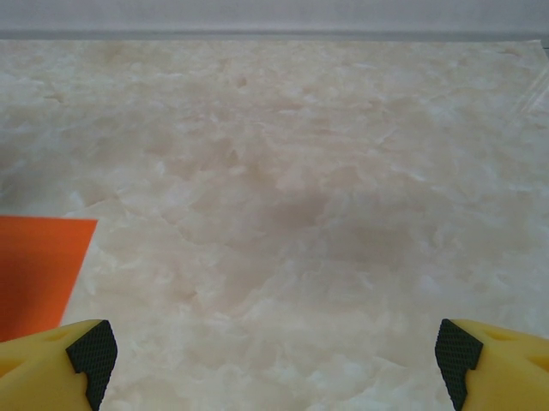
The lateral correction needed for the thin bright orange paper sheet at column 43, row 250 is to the left.
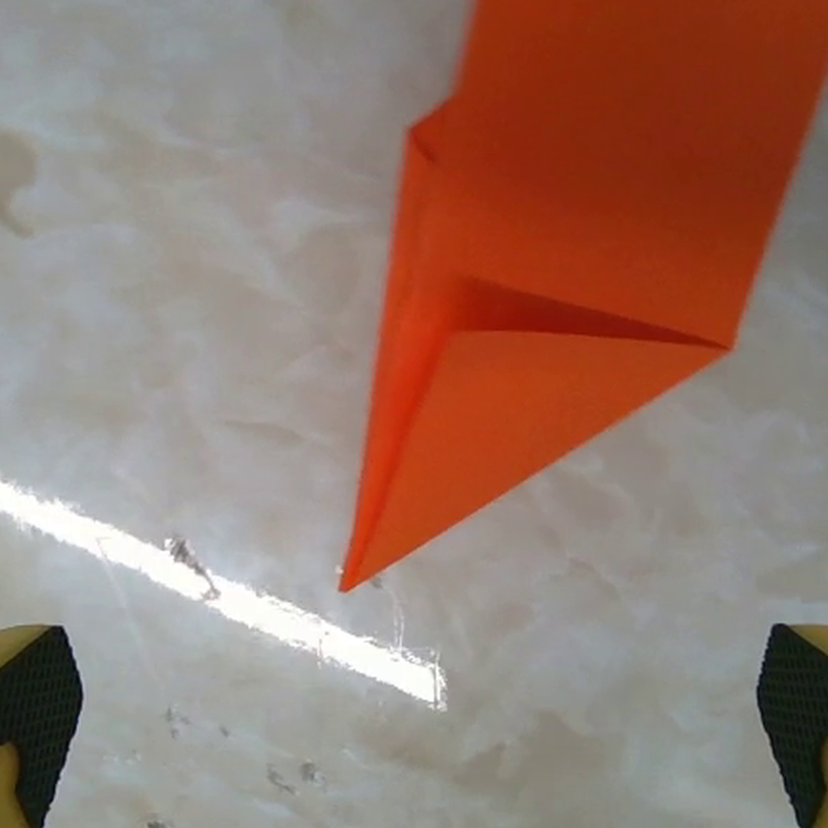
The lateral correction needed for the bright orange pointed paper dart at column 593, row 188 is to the right.
